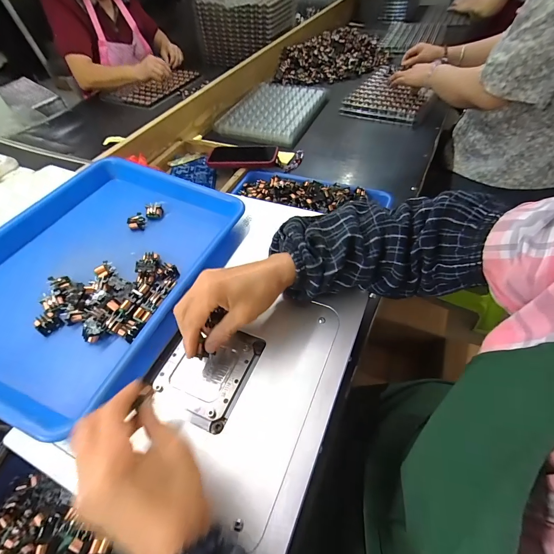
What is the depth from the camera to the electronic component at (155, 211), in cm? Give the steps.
Opposite edges: (145, 211), (164, 211)
True size across the line of sight ≈ 2.6 cm
Size in the image = 164 − 145 = 19 px
Focal length ≈ 300 px
Distance from the camera = focal length × true size / size in the image = 300 × 2.6 / 19 = 41.1 cm
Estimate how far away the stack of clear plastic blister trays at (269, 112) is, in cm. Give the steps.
Opposite edges: (213, 129), (326, 91)
True size across the line of sight ≈ 36.9 cm
Size in the image = √((326 − 213)² + (129 − 91)²) = 119 px
Distance from the camera = focal length × true size / size in the image = 300 × 36.9 / 119 = 93.0 cm
